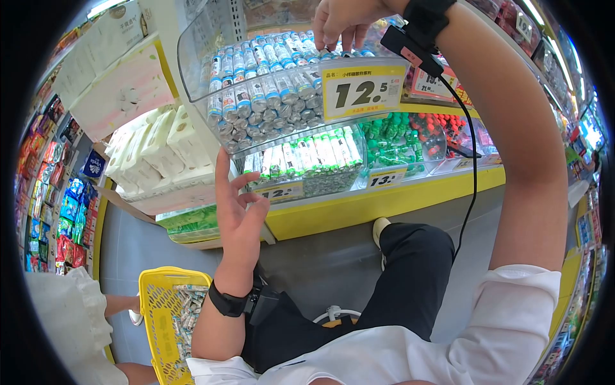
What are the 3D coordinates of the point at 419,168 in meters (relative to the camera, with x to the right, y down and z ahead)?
(0.303, -0.091, 0.508)

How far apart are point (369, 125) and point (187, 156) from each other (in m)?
0.460

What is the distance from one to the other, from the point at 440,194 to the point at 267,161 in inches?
35.94

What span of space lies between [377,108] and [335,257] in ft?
2.312

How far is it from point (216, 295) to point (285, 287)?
1.902 ft

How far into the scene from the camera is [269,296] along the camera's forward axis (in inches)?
9.95

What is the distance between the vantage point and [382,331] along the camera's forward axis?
0.822ft

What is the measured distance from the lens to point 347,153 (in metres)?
0.392

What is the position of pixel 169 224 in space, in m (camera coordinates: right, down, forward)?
(-0.482, 0.083, 0.516)

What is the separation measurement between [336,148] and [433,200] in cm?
76.5

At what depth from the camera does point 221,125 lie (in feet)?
0.575

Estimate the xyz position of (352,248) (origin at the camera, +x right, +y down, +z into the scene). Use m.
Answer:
(0.164, 0.214, 0.833)

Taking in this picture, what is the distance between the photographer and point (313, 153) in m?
0.386

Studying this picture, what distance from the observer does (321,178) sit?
0.407 meters

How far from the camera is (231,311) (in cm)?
21.6

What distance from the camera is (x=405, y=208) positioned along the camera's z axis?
33.61 inches

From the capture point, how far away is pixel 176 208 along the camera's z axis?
1.358 feet
